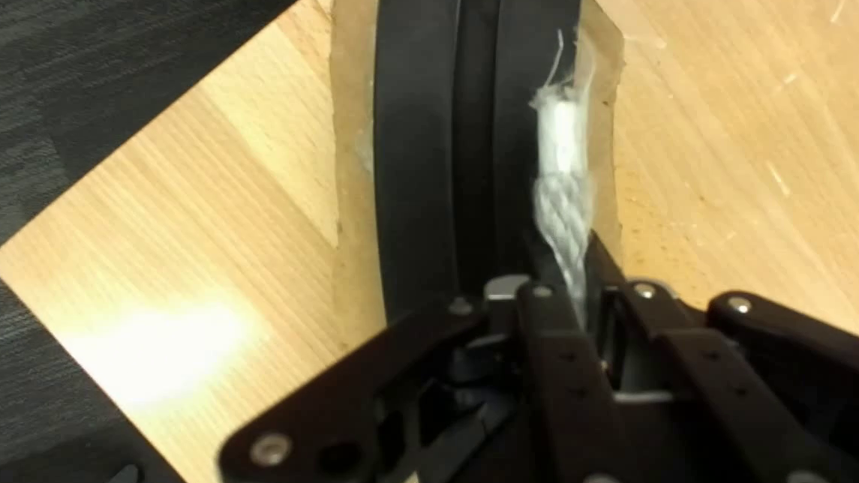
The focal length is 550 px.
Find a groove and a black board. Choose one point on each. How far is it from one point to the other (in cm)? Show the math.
Groove: at (475, 128), depth: about 17.1 cm
Black board: at (417, 128), depth: about 16.7 cm
Difference across the image: about 1.8 cm
Depth difference = 17.1 - 16.7 = 0.4 cm
Straight-line distance = sqrt(difference across the image^2 + depth difference^2) = sqrt(1.8^2 + 0.4^2) = 1.8 cm
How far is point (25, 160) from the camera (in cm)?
95.5
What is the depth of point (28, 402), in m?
1.04
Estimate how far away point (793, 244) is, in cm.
25.8
